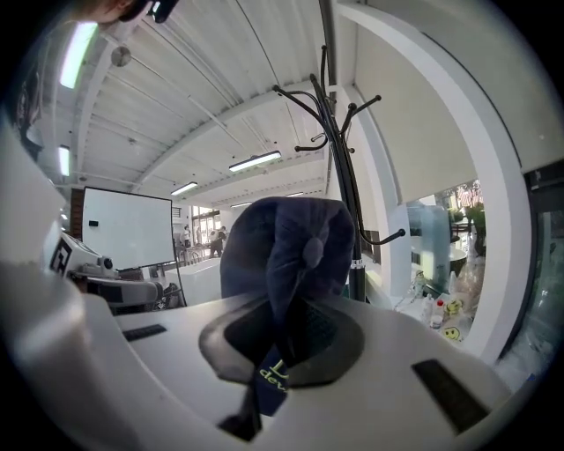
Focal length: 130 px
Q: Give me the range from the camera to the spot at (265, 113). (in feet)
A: 5.6
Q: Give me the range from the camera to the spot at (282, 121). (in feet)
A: 6.3
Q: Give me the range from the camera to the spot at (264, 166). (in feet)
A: 10.2
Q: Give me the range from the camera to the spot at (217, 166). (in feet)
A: 10.1
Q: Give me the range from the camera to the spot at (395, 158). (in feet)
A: 2.6
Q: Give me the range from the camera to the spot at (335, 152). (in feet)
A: 1.2
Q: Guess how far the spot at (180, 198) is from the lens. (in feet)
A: 13.2
